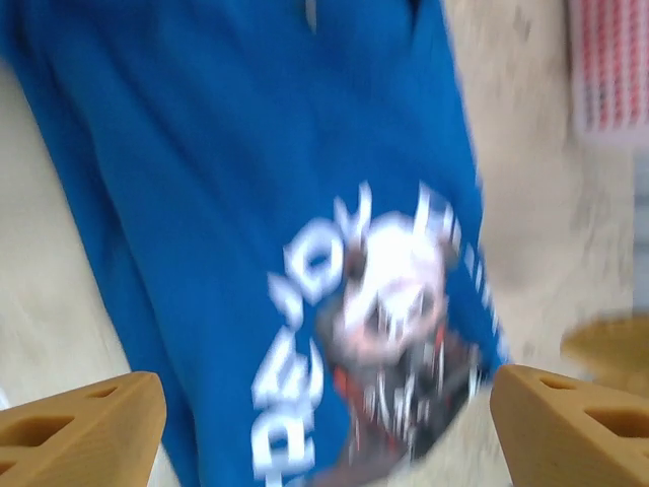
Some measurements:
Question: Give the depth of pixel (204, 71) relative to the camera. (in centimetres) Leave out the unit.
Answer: 15.0

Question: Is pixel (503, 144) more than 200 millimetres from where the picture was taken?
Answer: Yes.

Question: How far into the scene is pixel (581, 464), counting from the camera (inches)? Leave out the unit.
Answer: 2.5

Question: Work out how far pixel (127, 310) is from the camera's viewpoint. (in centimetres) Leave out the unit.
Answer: 15.9

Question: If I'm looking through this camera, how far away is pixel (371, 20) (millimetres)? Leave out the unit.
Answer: 190

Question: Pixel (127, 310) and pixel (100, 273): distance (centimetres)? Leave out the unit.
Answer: 1.8

